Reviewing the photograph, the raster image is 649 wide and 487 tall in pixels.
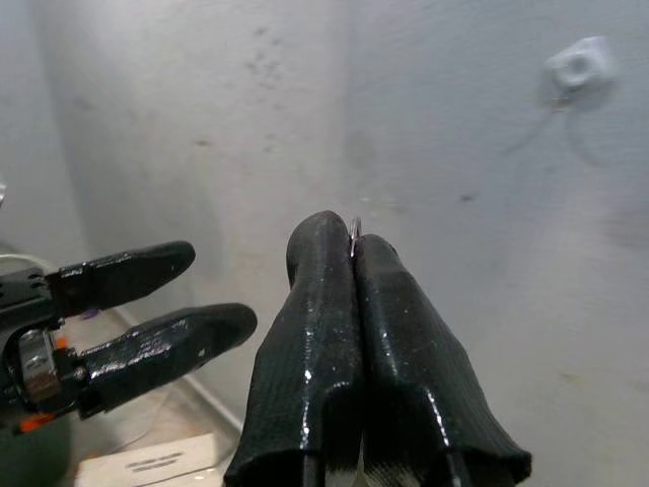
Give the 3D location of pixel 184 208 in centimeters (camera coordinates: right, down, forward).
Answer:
(-33.6, -7.2, 99.2)

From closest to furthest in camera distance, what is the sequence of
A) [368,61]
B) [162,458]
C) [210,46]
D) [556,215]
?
[556,215], [368,61], [210,46], [162,458]

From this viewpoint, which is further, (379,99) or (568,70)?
(379,99)

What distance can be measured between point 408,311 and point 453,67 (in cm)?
46.9

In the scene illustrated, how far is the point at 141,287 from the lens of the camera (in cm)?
25.8

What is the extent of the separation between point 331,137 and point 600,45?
347 mm

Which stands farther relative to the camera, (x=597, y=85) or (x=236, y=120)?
(x=236, y=120)

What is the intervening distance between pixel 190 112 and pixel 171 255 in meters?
0.684

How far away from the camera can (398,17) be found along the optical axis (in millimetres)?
499

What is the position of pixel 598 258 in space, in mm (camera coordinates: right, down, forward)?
(275, 20, 411)

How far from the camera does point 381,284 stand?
7.2 cm

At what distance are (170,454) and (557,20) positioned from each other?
106.4 cm

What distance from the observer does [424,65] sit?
1.605 feet

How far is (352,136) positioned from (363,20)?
0.148 meters

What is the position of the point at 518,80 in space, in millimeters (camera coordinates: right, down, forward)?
(200, -162, 423)

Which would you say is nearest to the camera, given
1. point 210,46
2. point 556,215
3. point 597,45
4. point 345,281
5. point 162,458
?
point 345,281

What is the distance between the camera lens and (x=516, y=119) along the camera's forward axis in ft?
1.420

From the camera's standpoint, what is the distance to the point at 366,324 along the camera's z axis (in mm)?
66

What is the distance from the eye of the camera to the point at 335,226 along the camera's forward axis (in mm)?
93

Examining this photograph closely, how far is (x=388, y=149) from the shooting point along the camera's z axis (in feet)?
1.817

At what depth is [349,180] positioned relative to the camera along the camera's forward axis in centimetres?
61.7

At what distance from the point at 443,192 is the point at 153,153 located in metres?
0.785
